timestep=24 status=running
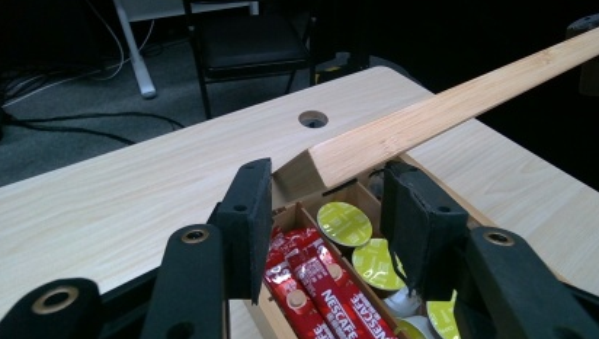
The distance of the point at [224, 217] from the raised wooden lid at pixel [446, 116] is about 8 centimetres.
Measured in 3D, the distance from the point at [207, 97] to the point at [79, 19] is 80 centimetres.
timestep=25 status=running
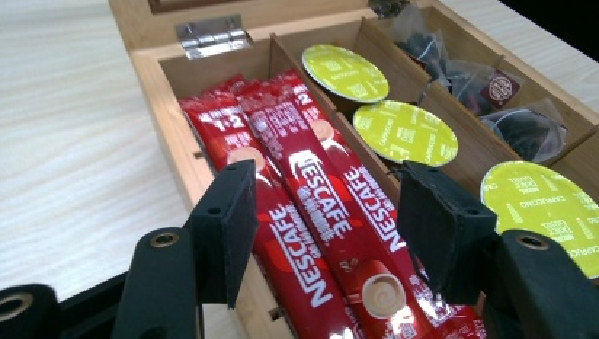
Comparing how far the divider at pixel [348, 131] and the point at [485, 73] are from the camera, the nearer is the divider at pixel [348, 131].
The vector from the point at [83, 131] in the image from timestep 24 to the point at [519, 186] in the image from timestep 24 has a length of 166 centimetres.
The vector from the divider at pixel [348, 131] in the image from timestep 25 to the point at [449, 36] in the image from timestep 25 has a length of 15 centimetres.
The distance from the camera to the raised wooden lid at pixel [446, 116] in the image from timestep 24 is 11 centimetres.
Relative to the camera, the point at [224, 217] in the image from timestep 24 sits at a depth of 7 centimetres.
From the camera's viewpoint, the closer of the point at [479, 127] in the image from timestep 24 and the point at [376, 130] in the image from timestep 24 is the point at [376, 130] in the image from timestep 24.
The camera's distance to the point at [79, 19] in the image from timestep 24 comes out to 143 centimetres.
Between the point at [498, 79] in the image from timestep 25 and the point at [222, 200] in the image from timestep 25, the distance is 20 centimetres.
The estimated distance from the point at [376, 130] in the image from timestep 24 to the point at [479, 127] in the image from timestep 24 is 52 centimetres.
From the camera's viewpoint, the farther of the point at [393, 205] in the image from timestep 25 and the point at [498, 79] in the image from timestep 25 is the point at [498, 79] in the image from timestep 25.
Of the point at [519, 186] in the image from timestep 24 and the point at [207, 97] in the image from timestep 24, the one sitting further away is the point at [207, 97] in the image from timestep 24.
